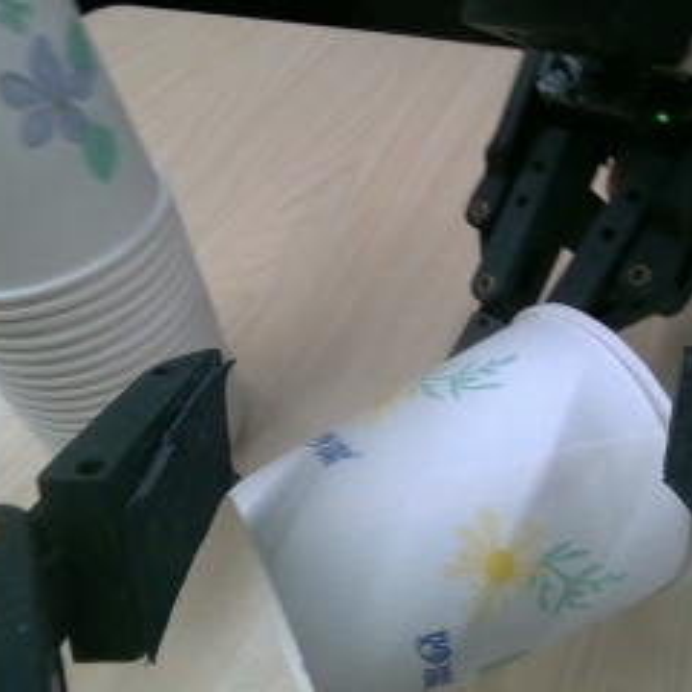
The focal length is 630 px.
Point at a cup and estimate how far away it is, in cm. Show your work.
Location: (468, 523)
Opposite edges: (409, 387), (534, 646)
Size in the image = √((534 - 409)² + (646 - 387)²) = 288 px
Real size ≈ 5.9 cm
Depth = focal length · real size / size in the image = 630 · 5.9 / 288 = 12.9 cm
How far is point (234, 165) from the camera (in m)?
0.383
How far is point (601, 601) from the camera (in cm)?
13.0
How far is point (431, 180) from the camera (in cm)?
36.1
